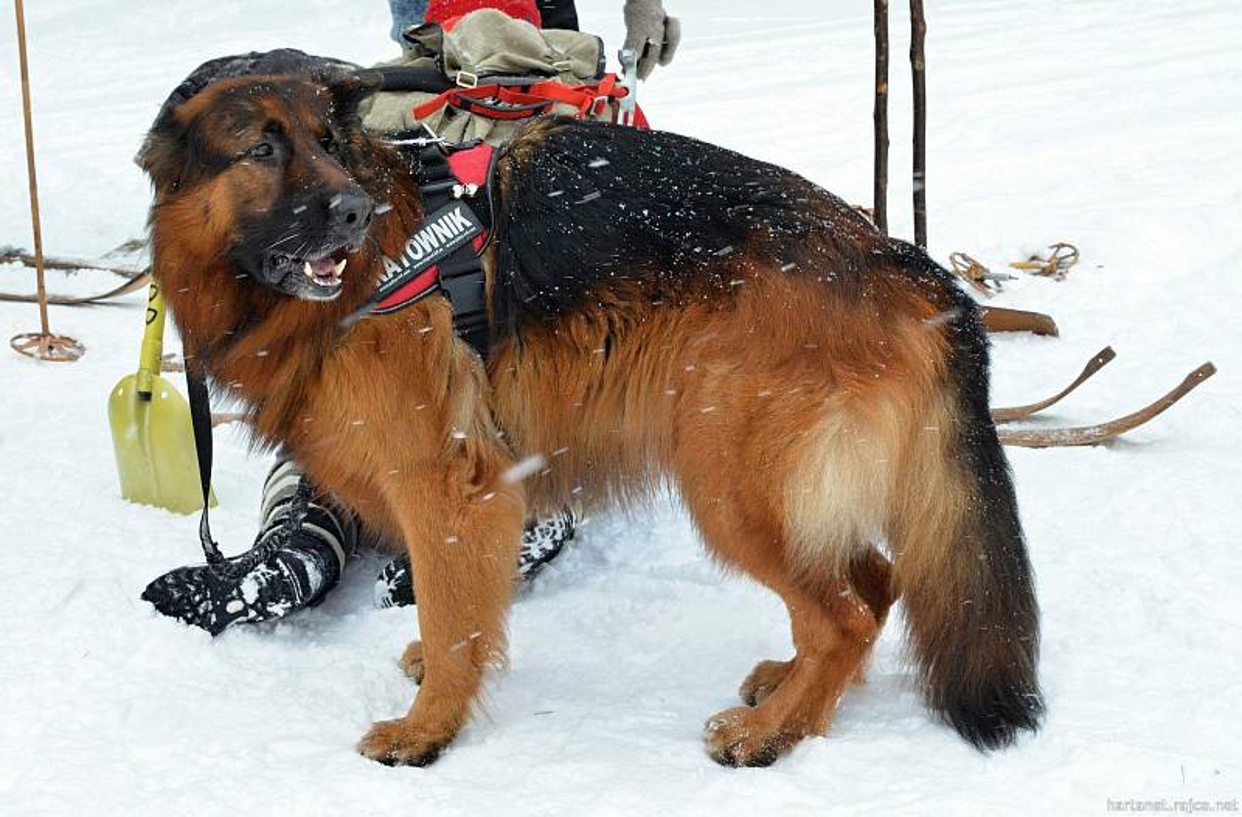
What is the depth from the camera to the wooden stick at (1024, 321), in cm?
556.6
